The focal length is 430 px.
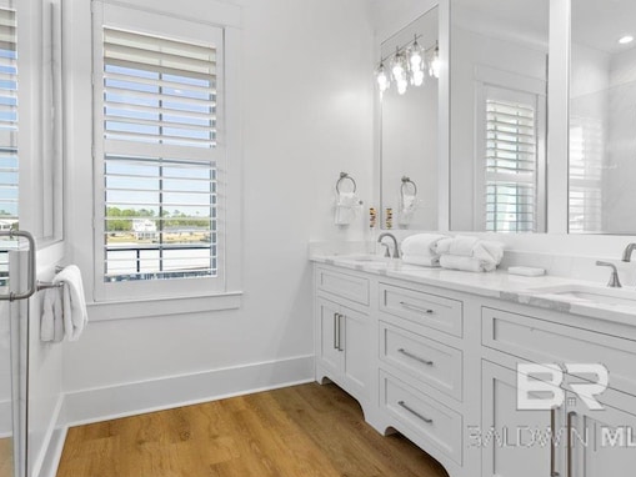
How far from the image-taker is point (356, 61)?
10.3 feet

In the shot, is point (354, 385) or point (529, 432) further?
point (354, 385)

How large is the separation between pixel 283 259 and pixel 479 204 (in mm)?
1301

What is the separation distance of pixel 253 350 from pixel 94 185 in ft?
4.52

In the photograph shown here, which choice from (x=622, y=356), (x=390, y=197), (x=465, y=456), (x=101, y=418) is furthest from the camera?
(x=390, y=197)

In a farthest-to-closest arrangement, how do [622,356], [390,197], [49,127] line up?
[390,197]
[49,127]
[622,356]

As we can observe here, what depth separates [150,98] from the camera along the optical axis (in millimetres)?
2491

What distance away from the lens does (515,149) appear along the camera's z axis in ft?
6.94

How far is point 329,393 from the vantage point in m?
2.77

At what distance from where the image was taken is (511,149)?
2141 millimetres

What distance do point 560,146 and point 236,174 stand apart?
1.81 meters

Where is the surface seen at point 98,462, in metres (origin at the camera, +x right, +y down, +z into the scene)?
(-1.01, 1.03, 2.01)

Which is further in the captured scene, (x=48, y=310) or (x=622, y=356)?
(x=48, y=310)

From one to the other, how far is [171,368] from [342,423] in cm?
108

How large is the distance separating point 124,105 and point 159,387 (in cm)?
165

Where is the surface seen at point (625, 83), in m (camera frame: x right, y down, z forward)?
(1.20, -0.61, 1.64)

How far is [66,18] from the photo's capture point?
2297 millimetres

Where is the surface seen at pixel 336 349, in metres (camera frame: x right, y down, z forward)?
(0.12, 0.69, 2.66)

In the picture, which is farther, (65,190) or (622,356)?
(65,190)

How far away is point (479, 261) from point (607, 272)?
509 mm

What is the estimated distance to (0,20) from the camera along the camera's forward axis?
41.2 inches

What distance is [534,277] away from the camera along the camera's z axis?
185 cm

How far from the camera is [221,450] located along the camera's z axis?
6.88 feet
